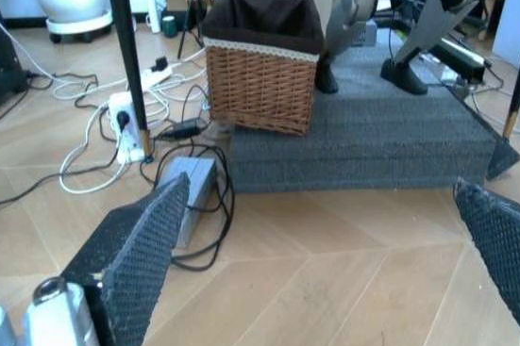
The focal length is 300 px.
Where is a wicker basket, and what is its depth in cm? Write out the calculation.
Position in the image: (260, 83)
Opposite edges: (209, 80), (312, 94)
Size in the image = √((312 − 209)² + (94 − 80)²) = 104 px
True size ≈ 28.8 cm
Depth = focal length × true size ÷ size in the image = 300 × 28.8 ÷ 104 = 83.1 cm
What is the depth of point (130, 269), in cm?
7.9
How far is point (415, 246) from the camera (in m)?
0.759
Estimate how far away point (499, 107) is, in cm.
128.4
